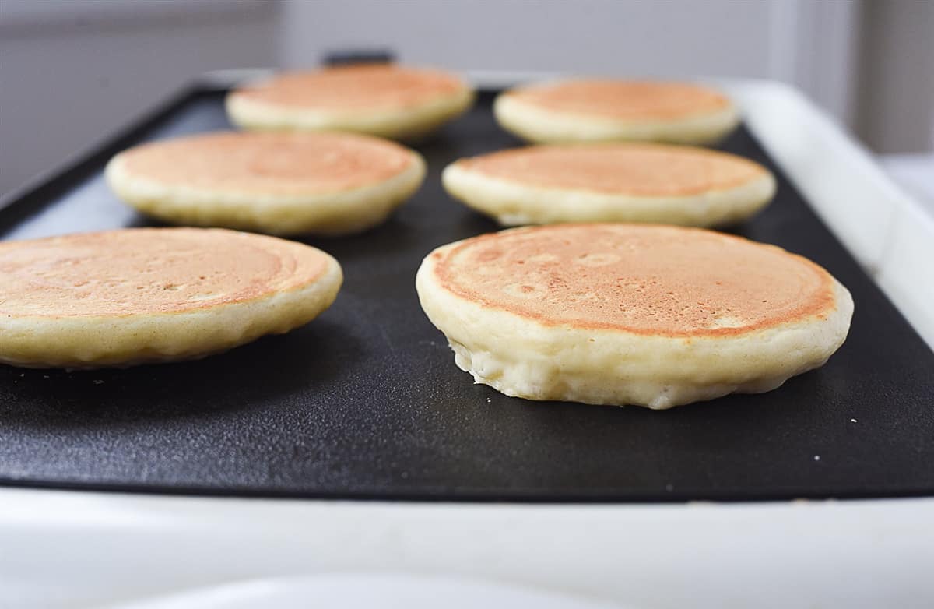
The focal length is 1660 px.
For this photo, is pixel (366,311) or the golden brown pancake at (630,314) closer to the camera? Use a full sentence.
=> Weighing pixel (366,311) against the golden brown pancake at (630,314) for camera distance, the nearer is the golden brown pancake at (630,314).
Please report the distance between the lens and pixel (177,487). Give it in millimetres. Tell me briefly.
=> Looking through the camera, pixel (177,487) is about 352 mm away.
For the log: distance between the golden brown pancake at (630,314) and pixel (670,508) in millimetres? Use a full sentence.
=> Measured in 3D, the distance from the golden brown pancake at (630,314) to pixel (670,508) is 64 mm.
